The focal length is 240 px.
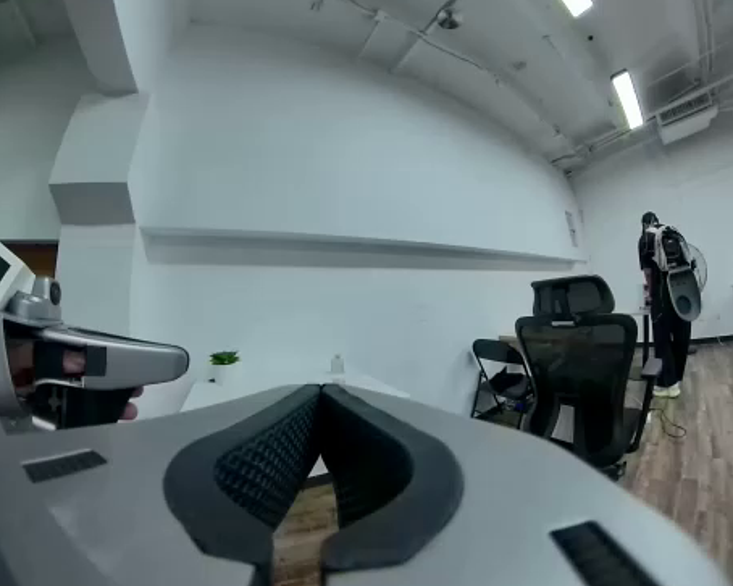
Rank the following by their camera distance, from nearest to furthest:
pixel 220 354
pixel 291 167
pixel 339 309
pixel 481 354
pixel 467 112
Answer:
pixel 220 354, pixel 291 167, pixel 339 309, pixel 481 354, pixel 467 112

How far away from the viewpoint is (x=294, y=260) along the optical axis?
4.421 feet

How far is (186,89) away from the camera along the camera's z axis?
88.2 cm

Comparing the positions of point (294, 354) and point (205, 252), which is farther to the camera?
point (294, 354)

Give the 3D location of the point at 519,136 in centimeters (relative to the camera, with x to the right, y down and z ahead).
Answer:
(226.8, -214.2, 289.7)

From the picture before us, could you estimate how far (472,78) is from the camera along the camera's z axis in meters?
1.95

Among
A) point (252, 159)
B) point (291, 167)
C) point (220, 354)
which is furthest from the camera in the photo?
point (291, 167)

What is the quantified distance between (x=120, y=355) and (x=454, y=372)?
217.7 cm

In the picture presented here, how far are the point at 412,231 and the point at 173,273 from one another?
146.2cm

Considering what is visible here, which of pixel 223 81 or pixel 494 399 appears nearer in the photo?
pixel 223 81

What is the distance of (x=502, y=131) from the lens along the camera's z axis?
8.737ft

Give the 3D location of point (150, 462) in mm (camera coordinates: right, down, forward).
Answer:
(-53, 47, 42)

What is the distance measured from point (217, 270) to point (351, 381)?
885 millimetres

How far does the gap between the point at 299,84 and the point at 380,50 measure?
3.011 feet

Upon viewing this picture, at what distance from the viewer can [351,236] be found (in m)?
1.36

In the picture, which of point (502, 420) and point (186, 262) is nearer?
point (186, 262)

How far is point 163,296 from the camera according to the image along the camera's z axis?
970mm

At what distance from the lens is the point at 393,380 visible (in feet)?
5.45

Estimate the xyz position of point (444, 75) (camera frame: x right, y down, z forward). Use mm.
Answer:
(879, -2126, 1901)

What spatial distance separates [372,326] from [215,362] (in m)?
0.96

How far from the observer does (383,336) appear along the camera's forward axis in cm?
163.4

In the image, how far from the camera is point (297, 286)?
135.2cm

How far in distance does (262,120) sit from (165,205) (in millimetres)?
747
